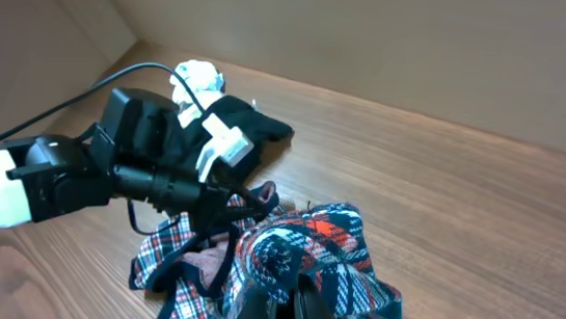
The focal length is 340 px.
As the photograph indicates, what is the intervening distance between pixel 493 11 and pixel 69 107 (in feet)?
3.201

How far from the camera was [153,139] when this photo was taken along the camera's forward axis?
14.56 inches

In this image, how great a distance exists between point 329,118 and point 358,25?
0.620ft

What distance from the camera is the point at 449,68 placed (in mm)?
487

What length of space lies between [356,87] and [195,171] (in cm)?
37.1

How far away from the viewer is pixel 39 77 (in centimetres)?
83.7

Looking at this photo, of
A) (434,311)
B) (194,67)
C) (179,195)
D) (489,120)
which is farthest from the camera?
(194,67)

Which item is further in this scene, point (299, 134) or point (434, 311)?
point (299, 134)

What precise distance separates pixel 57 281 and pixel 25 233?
0.165m

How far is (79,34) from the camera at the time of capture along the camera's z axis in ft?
2.883

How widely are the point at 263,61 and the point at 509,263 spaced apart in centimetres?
58.6

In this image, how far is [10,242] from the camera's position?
0.699 meters

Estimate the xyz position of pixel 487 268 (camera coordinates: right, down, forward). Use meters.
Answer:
(0.276, 0.147, 0.440)

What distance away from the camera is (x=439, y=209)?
1.644 ft

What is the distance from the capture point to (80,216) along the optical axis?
27.00 inches

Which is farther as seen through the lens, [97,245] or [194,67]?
[194,67]

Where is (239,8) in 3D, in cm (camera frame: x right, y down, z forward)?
(-8.2, -28.4, 64.3)

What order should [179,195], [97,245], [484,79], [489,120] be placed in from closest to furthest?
[179,195], [484,79], [489,120], [97,245]

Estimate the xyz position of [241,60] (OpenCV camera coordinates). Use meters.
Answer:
(-0.097, -0.231, 0.796)

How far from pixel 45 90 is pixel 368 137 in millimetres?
801

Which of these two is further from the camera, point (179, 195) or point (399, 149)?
point (399, 149)

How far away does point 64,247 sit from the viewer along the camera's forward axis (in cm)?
65.3

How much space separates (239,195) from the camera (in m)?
0.441
